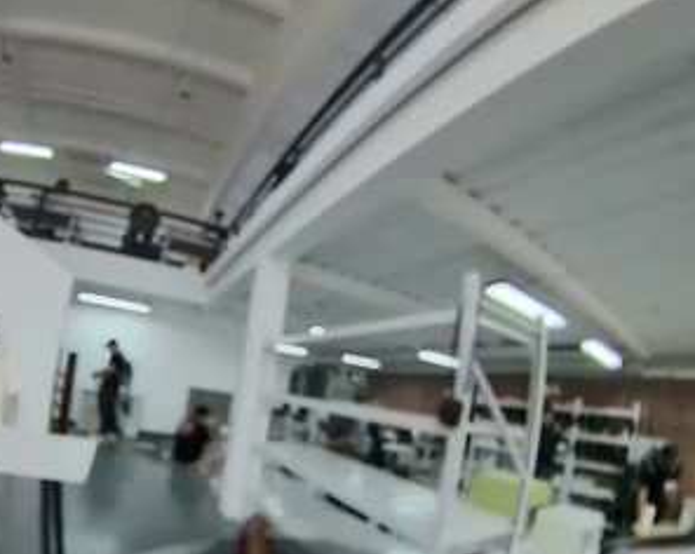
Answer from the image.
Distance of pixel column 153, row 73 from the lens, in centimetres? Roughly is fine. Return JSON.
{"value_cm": 520}

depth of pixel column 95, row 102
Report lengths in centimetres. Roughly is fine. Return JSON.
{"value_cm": 531}

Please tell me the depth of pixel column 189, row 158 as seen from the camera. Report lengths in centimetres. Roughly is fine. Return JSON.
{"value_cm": 736}

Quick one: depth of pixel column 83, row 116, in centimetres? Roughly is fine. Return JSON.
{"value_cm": 568}

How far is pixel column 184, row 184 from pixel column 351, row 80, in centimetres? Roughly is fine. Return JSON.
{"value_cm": 671}

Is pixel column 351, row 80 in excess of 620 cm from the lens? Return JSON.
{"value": false}

